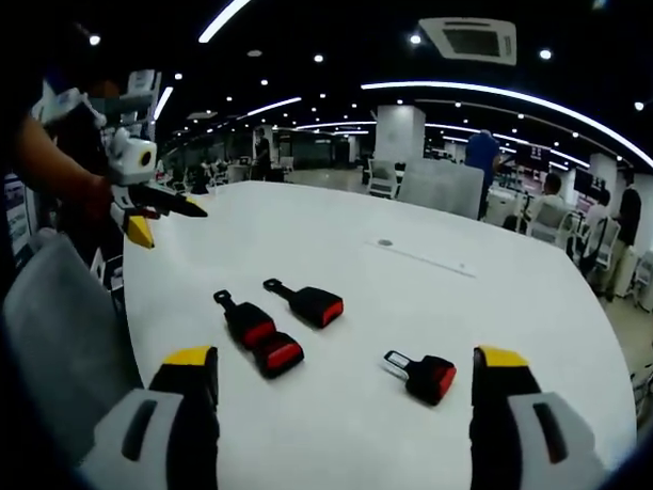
[request] Now determine: the spot at x=348, y=162 or the spot at x=388, y=177, which is farther from the camera? Return JSON.
[reply] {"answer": "spot at x=348, y=162"}
[request] quick q: the spot at x=488, y=245 farther from cam than the spot at x=277, y=271? Return JSON.
[reply] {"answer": true}
[request] From where the camera stands, is the spot at x=510, y=218 or the spot at x=284, y=127 closer? Return JSON.
[reply] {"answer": "spot at x=510, y=218"}
[request] Camera distance of the spot at x=472, y=350 in feet? Return JSON.
[reply] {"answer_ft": 0.8}
